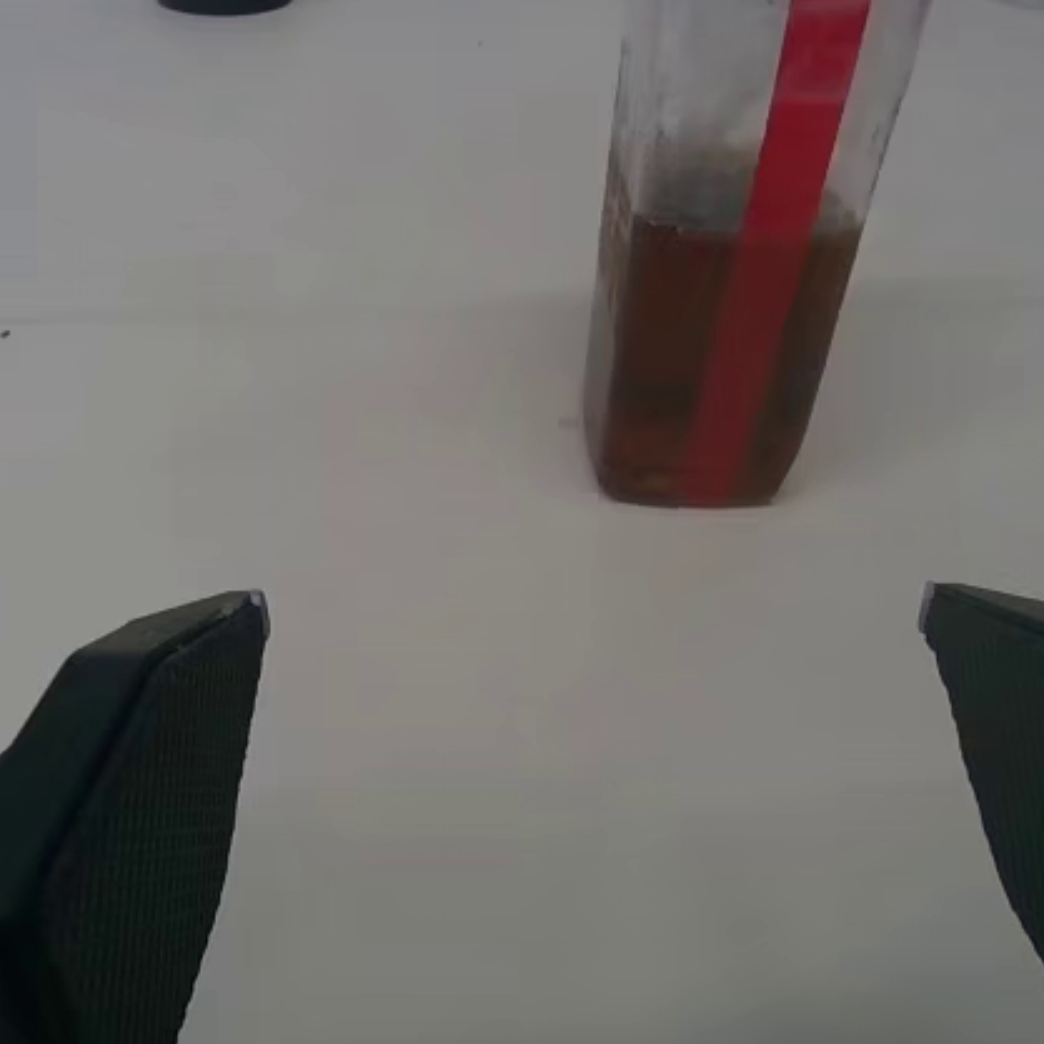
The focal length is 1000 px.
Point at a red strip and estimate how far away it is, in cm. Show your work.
Position in the image: (787, 146)
Edge pixels: (748, 208), (811, 222)
Size in the image = √((811 − 748)² + (222 − 208)²) = 65 px
Actual size ≈ 1.1 cm
Distance from the camera = focal length × actual size / size in the image = 1000 × 1.1 / 65 = 16.9 cm
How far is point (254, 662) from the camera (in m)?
0.098
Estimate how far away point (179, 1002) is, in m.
0.075
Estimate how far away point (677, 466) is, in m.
0.205
